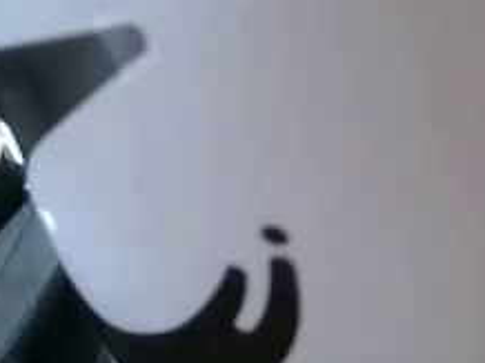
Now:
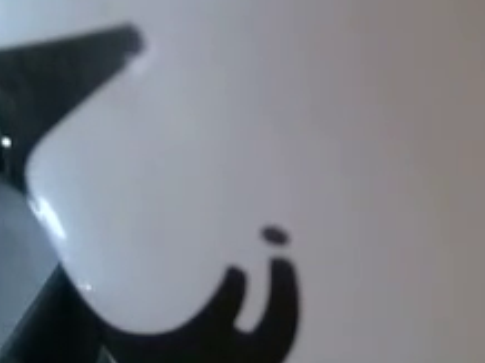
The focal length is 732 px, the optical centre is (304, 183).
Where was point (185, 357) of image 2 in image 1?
on the gripper
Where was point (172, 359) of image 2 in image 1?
on the gripper
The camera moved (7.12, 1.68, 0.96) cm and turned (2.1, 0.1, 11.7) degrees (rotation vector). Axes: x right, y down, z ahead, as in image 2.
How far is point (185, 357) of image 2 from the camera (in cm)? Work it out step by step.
In image 1: it moves with the camera, so can't triangulate
Depth by eye ≈ 6.2 cm
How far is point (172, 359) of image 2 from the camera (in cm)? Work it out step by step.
In image 1: it moves with the camera, so can't triangulate
Depth by eye ≈ 6.3 cm
